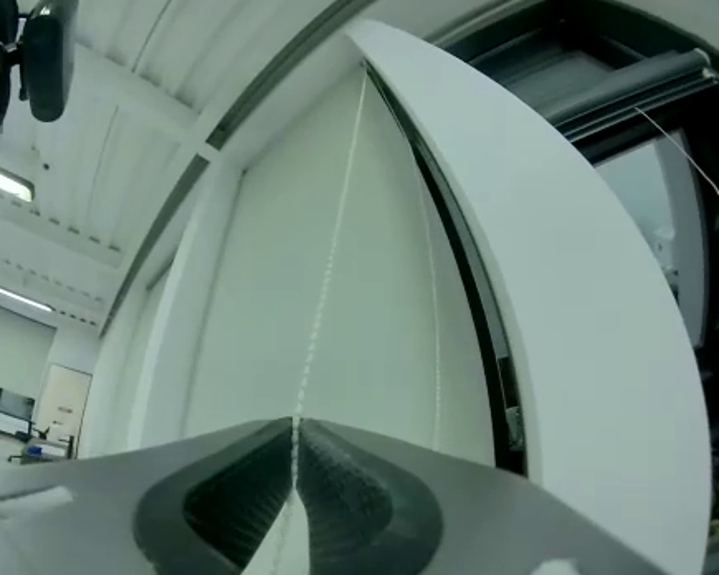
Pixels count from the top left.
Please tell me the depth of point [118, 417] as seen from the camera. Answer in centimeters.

108.9 centimeters

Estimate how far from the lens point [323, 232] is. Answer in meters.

0.452 meters

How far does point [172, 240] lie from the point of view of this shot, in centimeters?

132.5 centimeters

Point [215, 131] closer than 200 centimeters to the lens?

yes

